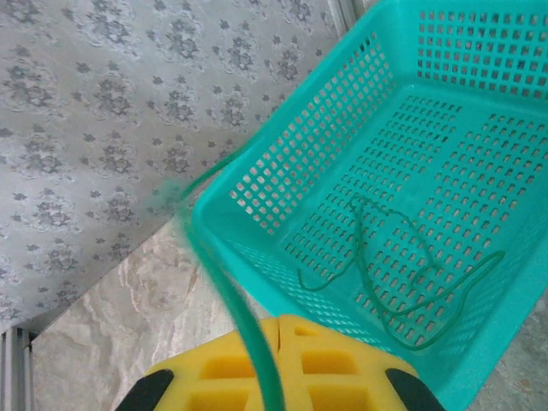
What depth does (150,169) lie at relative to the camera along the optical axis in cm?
50.3

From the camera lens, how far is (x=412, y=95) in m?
0.420

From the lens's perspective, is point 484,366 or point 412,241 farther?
point 412,241

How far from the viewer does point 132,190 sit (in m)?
0.506

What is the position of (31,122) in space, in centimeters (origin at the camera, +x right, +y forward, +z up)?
(-28.6, 38.8, 9.8)

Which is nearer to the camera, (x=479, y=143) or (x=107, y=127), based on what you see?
(x=479, y=143)

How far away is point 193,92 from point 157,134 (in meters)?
0.080

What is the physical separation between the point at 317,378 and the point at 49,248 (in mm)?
544

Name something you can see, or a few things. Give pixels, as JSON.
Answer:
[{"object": "thin green cable", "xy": [223, 282]}]

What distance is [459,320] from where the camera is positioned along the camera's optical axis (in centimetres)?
26.6

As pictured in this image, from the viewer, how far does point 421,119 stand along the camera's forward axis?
0.395 metres

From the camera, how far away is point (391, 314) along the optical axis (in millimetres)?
294

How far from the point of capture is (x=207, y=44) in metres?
0.446

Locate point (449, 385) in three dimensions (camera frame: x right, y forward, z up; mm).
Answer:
(90, 171, -93)

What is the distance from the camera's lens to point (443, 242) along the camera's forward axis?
31.0cm

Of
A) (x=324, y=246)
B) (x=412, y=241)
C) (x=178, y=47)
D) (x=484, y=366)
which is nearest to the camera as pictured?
(x=484, y=366)

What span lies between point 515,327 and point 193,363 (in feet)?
0.590

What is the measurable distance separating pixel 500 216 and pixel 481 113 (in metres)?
0.130
